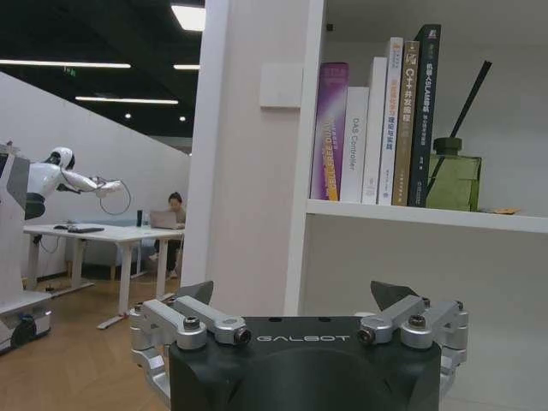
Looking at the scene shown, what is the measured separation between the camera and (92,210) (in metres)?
4.150

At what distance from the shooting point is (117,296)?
11.014 feet

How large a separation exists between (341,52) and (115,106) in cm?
635.9

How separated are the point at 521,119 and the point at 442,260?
297 millimetres

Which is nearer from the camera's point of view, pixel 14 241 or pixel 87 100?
pixel 14 241

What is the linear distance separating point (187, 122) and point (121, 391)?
481.1 cm

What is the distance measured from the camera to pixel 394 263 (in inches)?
25.24

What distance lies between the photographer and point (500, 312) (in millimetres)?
614

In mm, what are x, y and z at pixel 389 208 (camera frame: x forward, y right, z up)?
(417, 144, 1)

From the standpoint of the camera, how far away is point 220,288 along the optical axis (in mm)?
703

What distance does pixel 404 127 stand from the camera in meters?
0.465

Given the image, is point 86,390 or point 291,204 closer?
point 291,204

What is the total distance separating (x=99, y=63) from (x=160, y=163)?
1964 mm

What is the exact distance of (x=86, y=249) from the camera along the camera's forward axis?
3971mm

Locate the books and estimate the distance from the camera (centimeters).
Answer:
(377,120), 47.1 centimeters

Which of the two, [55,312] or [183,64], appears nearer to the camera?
[55,312]

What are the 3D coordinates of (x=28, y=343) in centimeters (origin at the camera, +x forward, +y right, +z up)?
(223.8, -162.1, -89.4)

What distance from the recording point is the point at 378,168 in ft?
1.541
